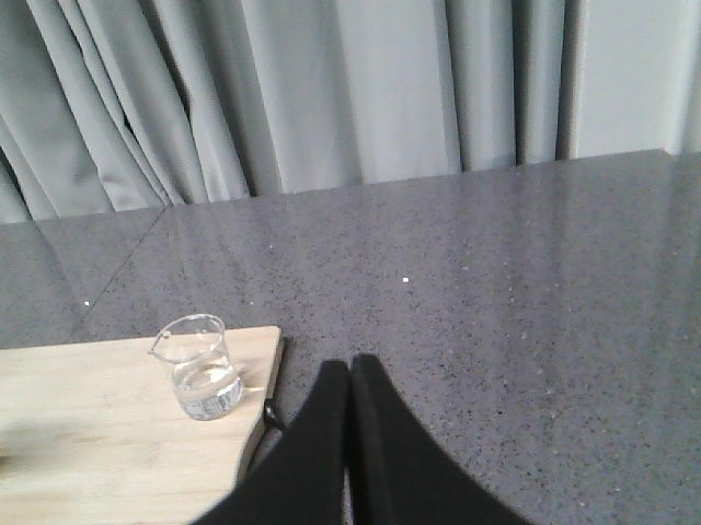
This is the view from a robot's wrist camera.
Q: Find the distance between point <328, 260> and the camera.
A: approximately 582 millimetres
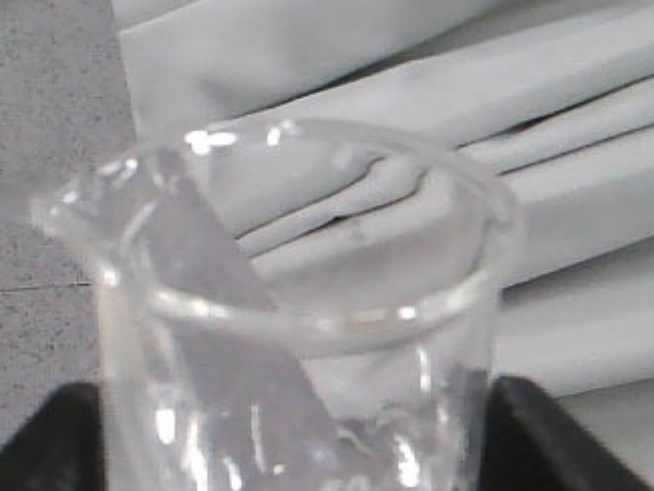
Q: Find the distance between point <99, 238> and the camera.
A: approximately 125 millimetres
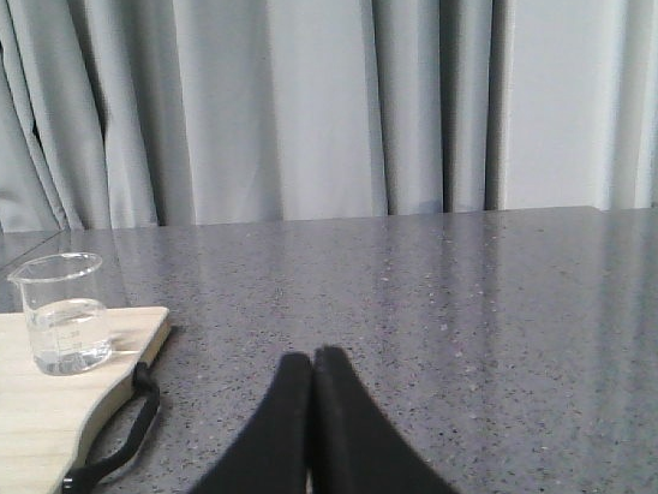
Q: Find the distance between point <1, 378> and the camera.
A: approximately 347 millimetres
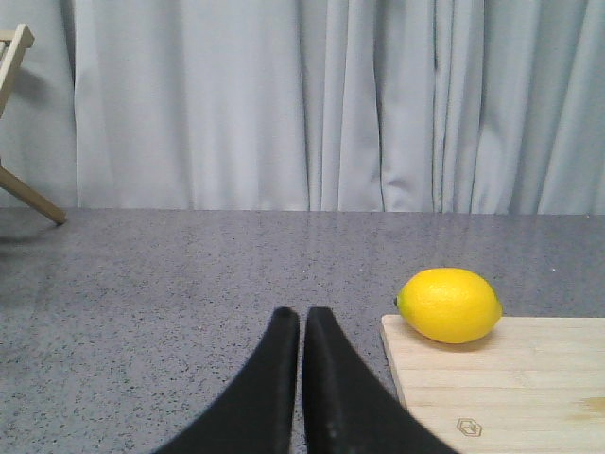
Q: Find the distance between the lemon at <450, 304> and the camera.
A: approximately 398 millimetres
